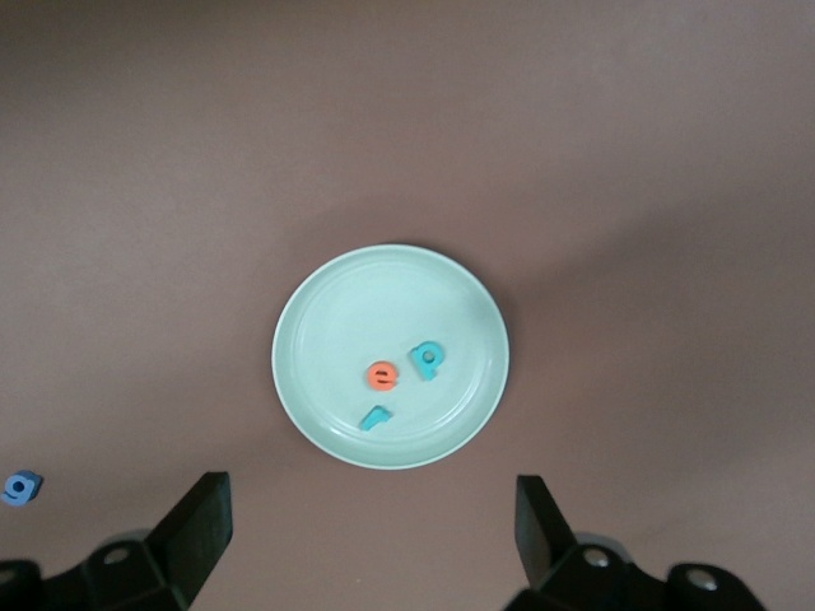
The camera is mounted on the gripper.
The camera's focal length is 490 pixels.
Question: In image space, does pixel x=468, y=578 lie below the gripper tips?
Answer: yes

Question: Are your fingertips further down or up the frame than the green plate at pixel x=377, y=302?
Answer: down

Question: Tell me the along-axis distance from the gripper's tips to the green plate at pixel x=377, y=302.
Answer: roughly 26.4 cm

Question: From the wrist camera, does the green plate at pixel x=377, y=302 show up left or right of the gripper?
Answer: left

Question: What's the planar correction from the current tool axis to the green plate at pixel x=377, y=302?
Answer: 1.5 cm to the left / 3.4 cm up

